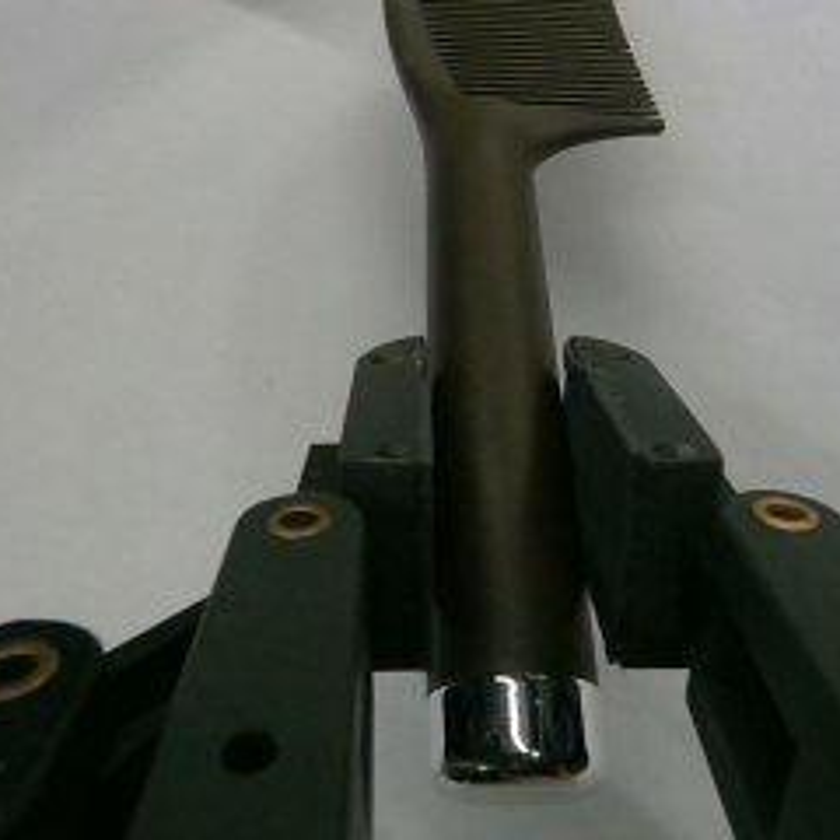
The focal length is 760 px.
Prompt: Distance of the chrome end cap from the lens?
Response: 7.1 centimetres or so.

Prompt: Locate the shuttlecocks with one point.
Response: The camera can't see the shuttlecocks from here.

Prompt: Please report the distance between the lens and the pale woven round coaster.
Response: There isn't a pale woven round coaster in this view.

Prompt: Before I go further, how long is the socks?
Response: The camera can't see the socks from here.

